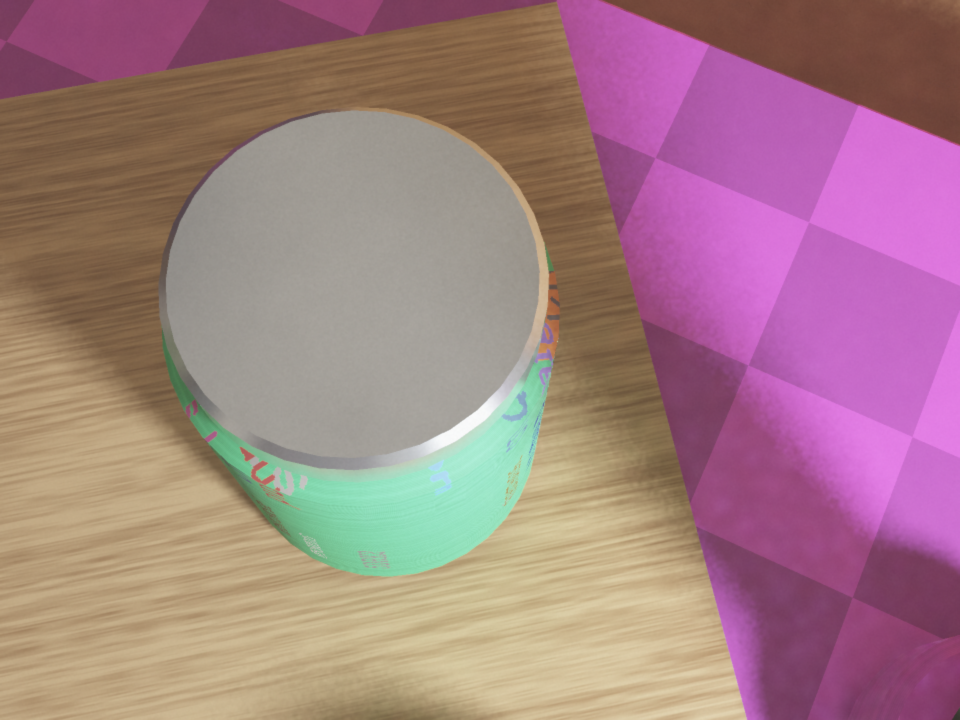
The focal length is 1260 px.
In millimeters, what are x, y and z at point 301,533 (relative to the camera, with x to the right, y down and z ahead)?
(-45, 44, 319)

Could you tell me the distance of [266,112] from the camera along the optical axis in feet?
1.359

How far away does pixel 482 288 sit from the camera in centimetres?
26.0

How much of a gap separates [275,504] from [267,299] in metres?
0.054

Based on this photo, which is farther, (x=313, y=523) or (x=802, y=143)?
(x=802, y=143)

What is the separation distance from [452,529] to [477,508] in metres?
0.011

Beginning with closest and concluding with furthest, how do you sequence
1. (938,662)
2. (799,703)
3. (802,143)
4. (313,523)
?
(313,523) → (938,662) → (799,703) → (802,143)

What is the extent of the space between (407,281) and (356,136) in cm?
3.6

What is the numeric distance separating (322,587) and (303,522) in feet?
0.243

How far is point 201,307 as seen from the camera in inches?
10.18

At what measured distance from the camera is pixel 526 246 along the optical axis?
26.3 cm

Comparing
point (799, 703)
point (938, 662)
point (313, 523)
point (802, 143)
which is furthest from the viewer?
point (802, 143)

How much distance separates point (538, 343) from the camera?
261 millimetres

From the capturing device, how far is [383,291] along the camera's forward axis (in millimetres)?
260

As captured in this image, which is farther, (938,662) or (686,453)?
(686,453)

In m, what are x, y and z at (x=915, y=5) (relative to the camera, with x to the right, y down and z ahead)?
(0.260, -0.212, 0.751)

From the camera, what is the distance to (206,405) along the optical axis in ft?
0.831

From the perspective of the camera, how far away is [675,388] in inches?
15.22

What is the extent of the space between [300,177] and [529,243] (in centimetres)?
5.1

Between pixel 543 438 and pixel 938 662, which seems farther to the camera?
pixel 543 438

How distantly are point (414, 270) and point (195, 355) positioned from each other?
0.048 metres

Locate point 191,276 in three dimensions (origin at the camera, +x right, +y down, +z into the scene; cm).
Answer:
(-6.0, -1.7, 26.1)

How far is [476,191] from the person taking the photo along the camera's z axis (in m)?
0.267
